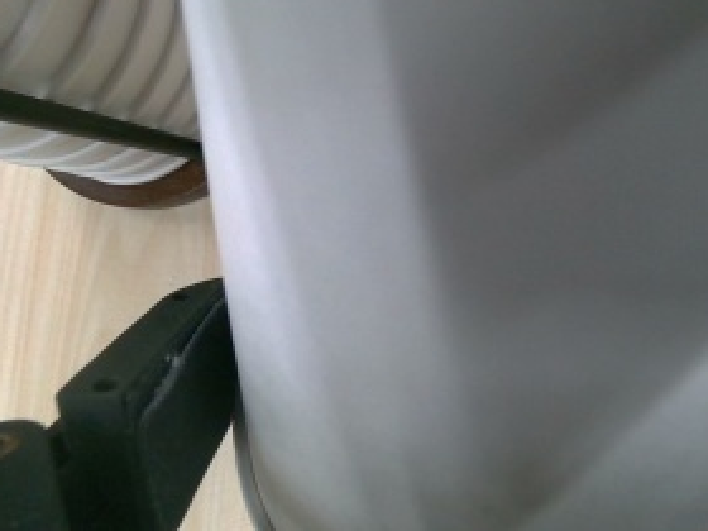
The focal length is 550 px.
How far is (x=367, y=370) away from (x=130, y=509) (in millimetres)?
36

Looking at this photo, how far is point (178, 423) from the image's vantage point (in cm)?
7.3

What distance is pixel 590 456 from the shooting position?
5.3cm

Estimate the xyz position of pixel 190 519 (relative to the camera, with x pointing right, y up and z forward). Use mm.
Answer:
(-60, -95, 210)

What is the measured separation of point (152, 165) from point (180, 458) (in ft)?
0.431

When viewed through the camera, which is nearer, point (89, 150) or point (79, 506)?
point (79, 506)

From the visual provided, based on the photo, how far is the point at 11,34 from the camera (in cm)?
11.0

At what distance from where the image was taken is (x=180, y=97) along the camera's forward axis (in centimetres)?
16.5

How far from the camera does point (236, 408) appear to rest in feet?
0.287

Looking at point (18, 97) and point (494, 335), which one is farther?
point (18, 97)

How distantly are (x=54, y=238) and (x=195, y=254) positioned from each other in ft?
0.193

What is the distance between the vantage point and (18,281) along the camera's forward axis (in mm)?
226

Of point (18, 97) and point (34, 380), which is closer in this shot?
point (18, 97)

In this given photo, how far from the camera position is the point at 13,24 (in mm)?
109

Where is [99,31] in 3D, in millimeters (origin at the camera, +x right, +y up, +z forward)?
(-56, 52, 127)

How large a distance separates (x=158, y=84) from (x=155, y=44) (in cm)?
1.2

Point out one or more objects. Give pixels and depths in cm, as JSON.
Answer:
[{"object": "nested cups", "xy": [31, 69], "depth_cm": 11.8}]

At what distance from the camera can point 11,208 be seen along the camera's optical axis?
0.226 metres
